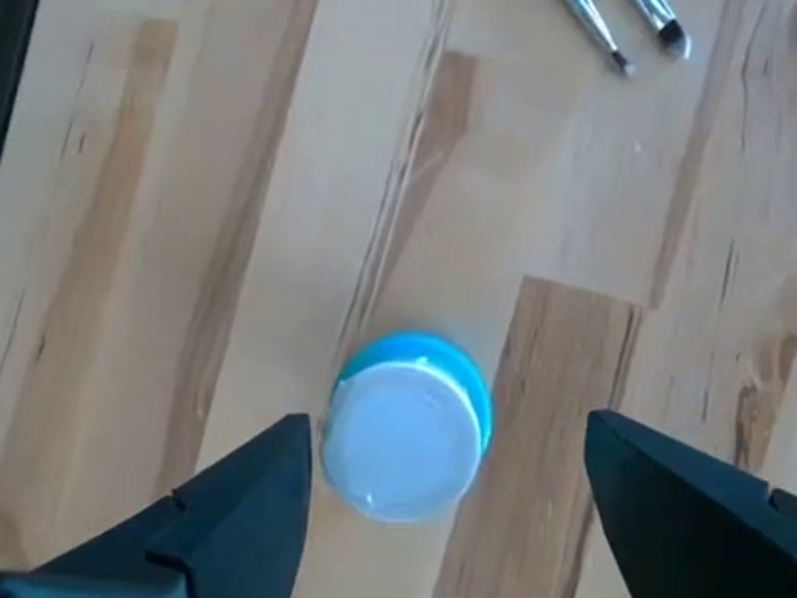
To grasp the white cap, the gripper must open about 25 mm.
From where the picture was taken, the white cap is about 99 mm away.
